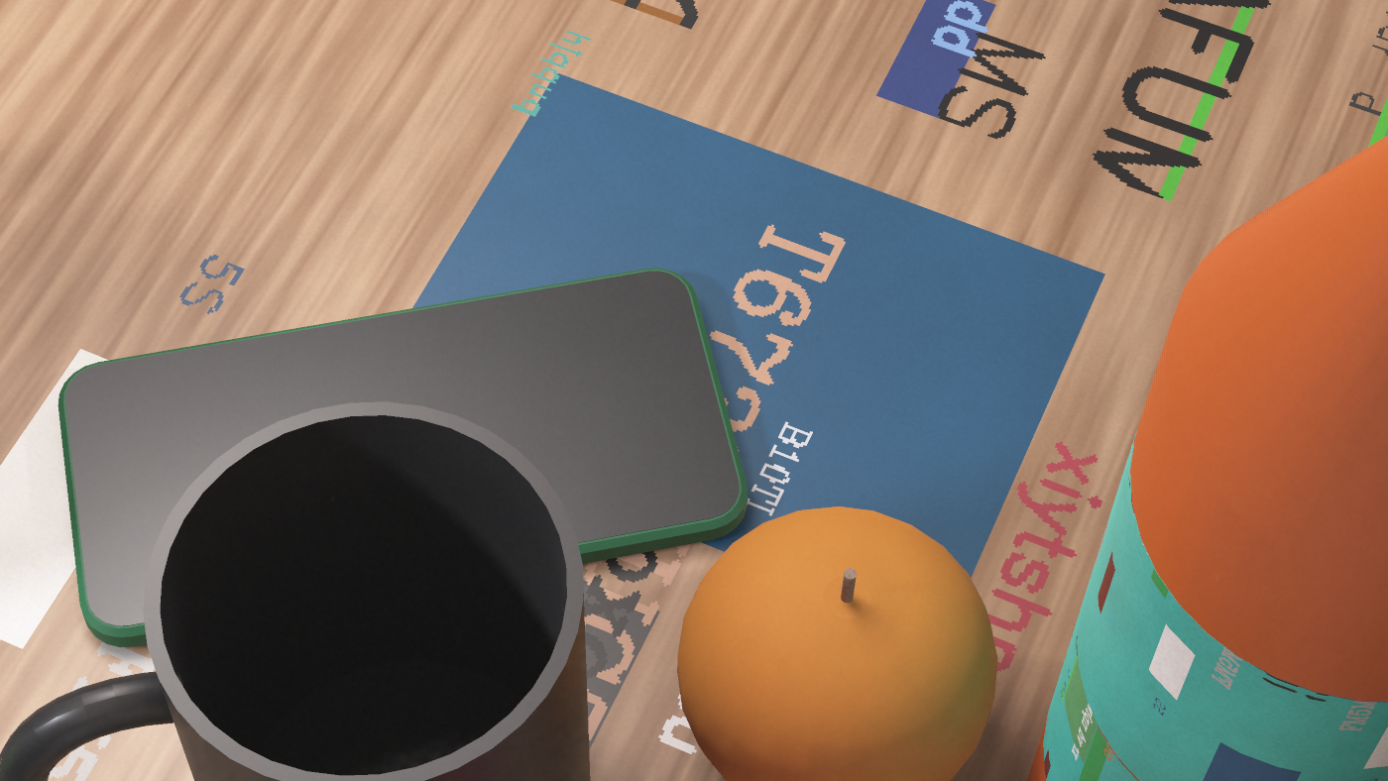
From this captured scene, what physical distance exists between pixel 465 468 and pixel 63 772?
0.134 meters

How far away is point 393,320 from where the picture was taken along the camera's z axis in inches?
24.63

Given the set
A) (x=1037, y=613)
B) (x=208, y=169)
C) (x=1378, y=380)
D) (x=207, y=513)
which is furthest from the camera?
(x=208, y=169)

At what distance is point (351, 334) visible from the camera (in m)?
0.623

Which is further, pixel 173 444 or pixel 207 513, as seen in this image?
pixel 173 444

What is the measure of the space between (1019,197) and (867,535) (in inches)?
5.90

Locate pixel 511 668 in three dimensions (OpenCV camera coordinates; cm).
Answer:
(-4.0, 6.0, 57.0)

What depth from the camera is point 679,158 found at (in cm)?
66.3

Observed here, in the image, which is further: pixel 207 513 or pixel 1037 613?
pixel 1037 613

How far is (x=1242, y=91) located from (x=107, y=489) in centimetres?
30.4

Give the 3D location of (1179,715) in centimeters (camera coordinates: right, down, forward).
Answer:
(8.4, 5.6, 45.2)

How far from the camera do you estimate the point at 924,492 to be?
613 millimetres

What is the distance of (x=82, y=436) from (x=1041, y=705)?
0.228 metres

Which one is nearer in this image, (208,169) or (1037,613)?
(1037,613)

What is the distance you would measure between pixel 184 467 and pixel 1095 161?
0.240 m

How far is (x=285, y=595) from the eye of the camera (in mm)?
538

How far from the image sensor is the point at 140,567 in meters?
0.589

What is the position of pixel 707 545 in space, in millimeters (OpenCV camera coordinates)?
(3, 36, 604)

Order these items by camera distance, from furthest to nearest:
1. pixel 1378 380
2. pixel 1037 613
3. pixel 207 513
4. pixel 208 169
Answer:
pixel 208 169, pixel 1037 613, pixel 207 513, pixel 1378 380

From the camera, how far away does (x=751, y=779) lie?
536mm

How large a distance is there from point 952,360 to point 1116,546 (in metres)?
0.183

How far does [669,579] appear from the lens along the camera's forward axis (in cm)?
60.0

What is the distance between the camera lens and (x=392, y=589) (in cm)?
55.3
